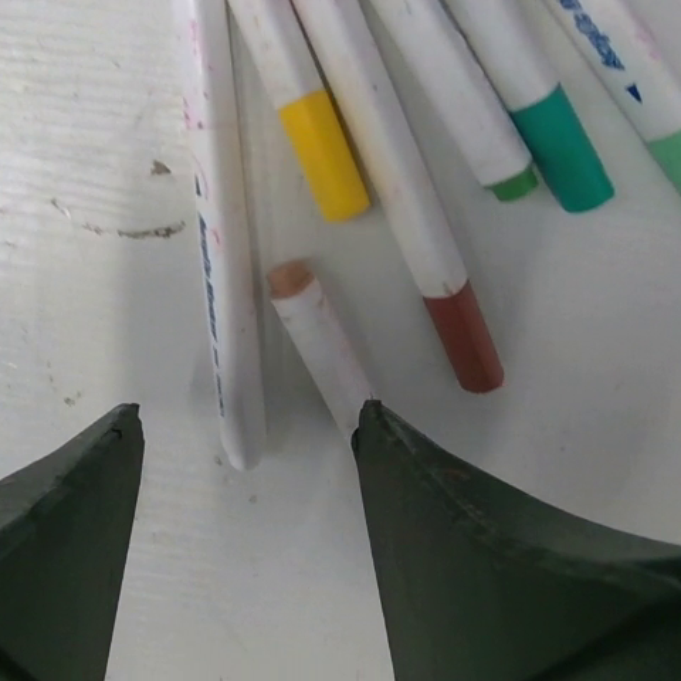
A tool is carried from the brown cap at pixel x=454, y=312 straight over to the plain white marker at pixel x=209, y=95. Does it head left or right in the picture?
Answer: Left
Would cropping away the left half of this picture keep the plain white marker at pixel x=209, y=95 in view?
Answer: No
Which way must the camera pan, right or left, for the brown cap at pixel x=454, y=312 to arrive at the middle of the frame?
Answer: Right
If you read the image row by row starting at the bottom edge, which of the plain white marker at pixel x=209, y=95 or the brown cap at pixel x=454, y=312 comes up first?
Answer: The brown cap
If a gradient fades the image to black at its bottom edge, which of the brown cap at pixel x=454, y=312 or the yellow marker at pixel x=351, y=199 would be dimmed more?
Answer: The brown cap
